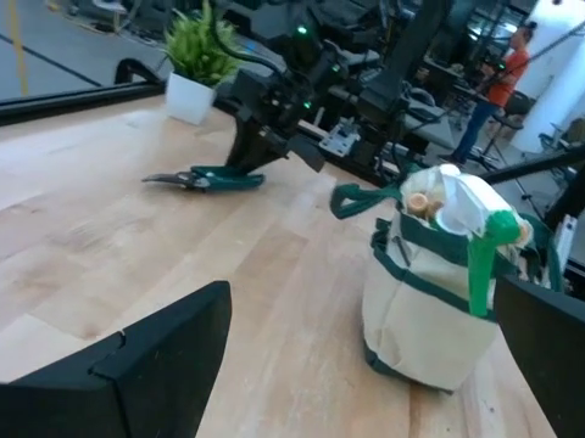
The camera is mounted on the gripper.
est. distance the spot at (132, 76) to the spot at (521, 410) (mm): 747
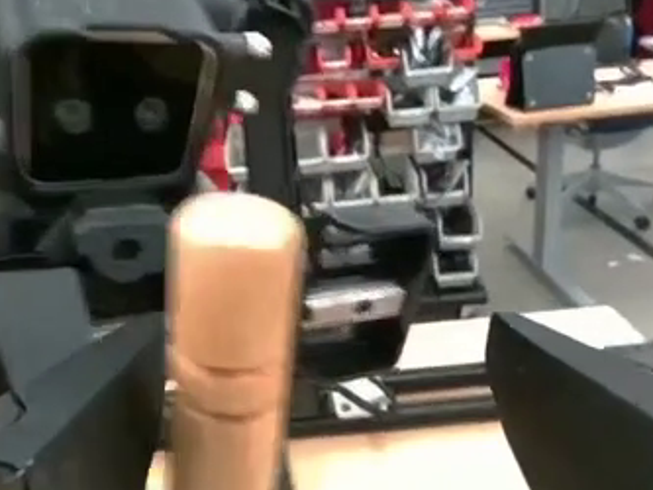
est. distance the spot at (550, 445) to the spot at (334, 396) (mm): 561
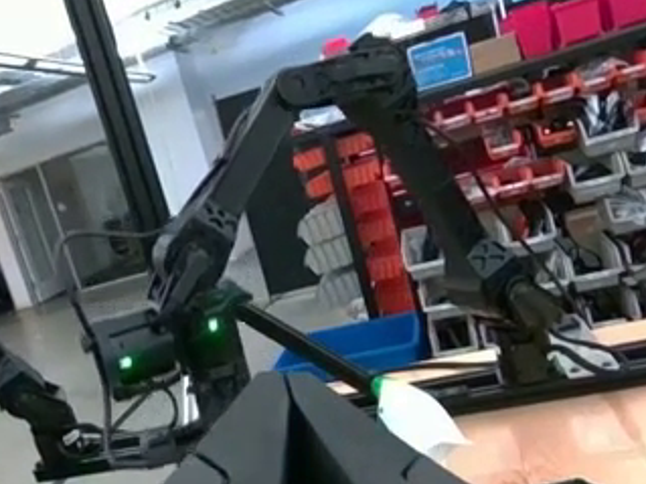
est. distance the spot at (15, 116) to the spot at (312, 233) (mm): 3421
